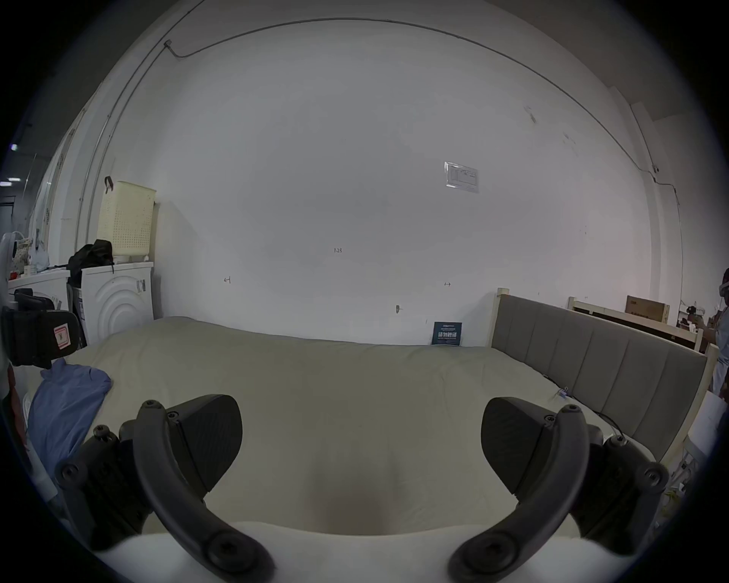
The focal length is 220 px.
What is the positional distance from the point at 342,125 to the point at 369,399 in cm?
132.8

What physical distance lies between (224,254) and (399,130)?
4.006 feet

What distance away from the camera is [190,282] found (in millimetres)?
1055

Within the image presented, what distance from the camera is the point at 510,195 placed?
1082 mm

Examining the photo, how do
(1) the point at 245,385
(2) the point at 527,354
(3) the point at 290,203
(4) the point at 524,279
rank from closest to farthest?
1. (1) the point at 245,385
2. (2) the point at 527,354
3. (3) the point at 290,203
4. (4) the point at 524,279

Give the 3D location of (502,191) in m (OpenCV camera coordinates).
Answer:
(0.858, -0.624, 1.078)

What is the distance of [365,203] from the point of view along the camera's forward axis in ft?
3.467

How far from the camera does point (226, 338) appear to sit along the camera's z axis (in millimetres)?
894

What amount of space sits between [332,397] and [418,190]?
105.3 cm

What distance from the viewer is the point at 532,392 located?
0.543 meters

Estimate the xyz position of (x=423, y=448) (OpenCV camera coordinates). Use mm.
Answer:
(133, 351, 390)

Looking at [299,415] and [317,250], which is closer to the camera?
[299,415]

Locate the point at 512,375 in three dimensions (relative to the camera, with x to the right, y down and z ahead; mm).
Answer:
(588, 332, 685)

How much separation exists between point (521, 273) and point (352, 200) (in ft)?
3.696

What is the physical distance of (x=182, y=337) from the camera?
2.541 ft

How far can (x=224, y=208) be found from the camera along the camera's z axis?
3.326 ft

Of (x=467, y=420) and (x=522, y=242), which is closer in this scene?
(x=467, y=420)

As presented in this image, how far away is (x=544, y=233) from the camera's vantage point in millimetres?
1124

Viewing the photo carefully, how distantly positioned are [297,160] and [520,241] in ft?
4.662

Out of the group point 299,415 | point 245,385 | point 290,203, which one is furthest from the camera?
point 290,203

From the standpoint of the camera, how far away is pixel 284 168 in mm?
1005

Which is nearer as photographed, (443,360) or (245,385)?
(245,385)

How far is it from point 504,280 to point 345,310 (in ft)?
3.177
